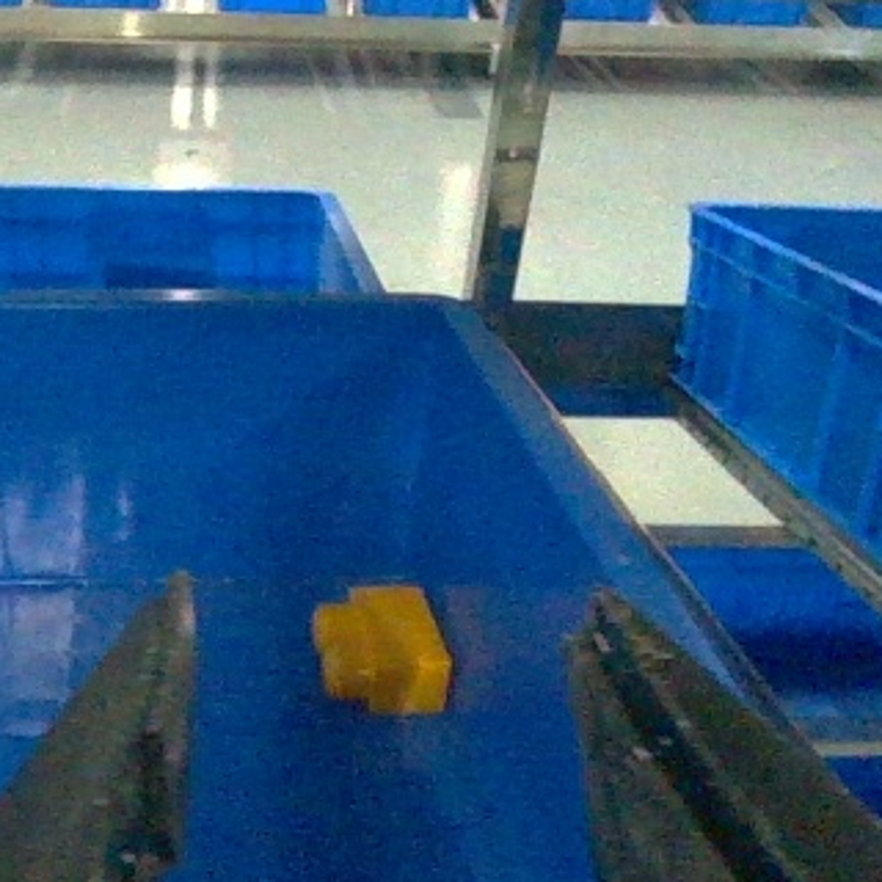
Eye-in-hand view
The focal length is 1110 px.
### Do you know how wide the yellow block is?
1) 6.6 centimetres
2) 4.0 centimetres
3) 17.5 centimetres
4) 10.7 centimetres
1

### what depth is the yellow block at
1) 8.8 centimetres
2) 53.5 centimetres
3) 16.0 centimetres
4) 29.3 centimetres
2

